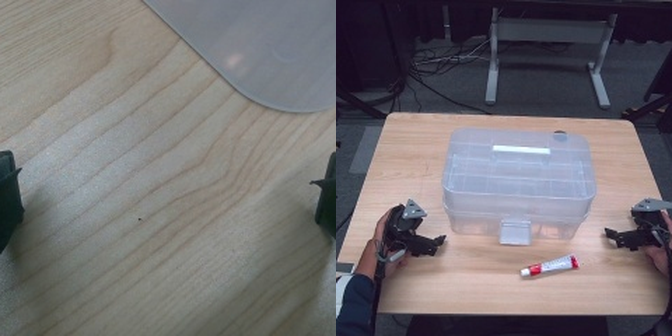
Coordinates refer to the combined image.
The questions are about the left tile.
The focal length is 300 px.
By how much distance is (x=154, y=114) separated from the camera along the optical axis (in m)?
0.109

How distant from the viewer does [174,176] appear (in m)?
0.100

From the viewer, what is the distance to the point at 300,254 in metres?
0.094

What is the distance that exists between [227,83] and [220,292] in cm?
7.4

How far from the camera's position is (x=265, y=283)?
9.0 cm

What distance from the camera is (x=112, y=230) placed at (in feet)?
0.303

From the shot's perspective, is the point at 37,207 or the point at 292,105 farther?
the point at 292,105

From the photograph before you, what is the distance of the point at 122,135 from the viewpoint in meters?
0.105

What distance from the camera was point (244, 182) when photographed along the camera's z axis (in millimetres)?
102

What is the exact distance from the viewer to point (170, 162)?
10.2 centimetres

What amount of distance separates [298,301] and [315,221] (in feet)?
0.081

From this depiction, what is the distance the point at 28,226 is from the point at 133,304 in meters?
0.040

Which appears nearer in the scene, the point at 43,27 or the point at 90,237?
the point at 90,237

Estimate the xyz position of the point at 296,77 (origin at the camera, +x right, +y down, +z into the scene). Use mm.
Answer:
(48, -34, 119)

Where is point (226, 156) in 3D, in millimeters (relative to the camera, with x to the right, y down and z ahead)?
(19, -4, 105)

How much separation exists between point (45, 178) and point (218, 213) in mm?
57
